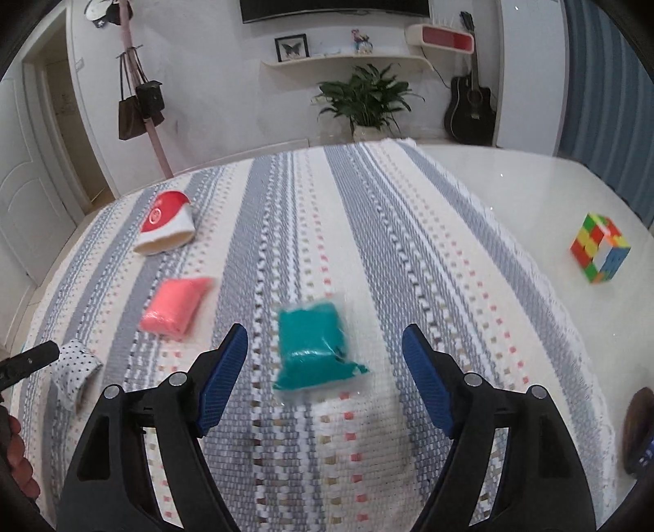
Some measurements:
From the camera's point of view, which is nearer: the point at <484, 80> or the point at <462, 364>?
I'd say the point at <462, 364>.

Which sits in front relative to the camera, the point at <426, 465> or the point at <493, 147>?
That's the point at <426, 465>.

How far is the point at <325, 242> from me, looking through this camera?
23.1 centimetres, roughly.

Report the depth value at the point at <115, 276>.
Roughly 23.7 centimetres.

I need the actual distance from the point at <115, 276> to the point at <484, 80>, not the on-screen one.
About 203.5 centimetres.

